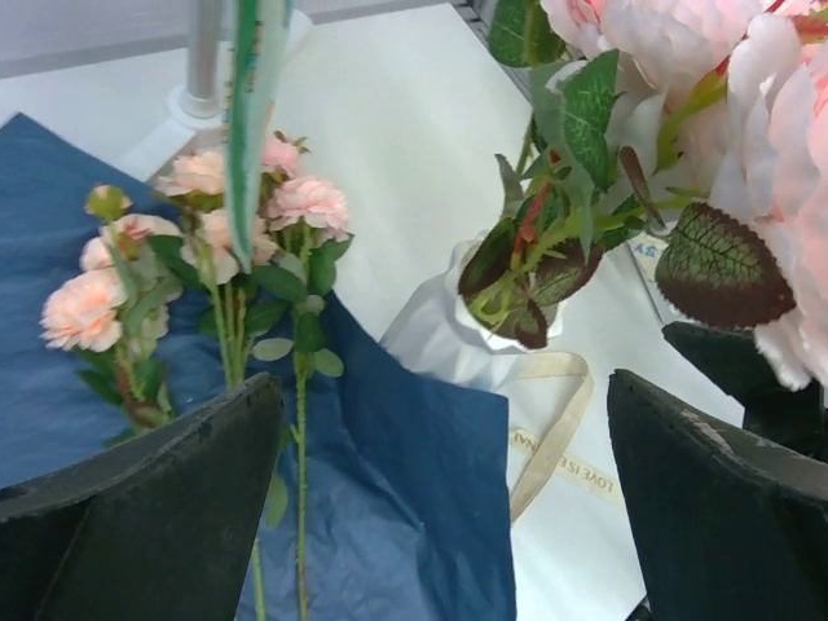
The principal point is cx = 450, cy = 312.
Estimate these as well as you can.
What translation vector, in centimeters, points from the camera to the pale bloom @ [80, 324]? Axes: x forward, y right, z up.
38.8, -25.8, -0.8
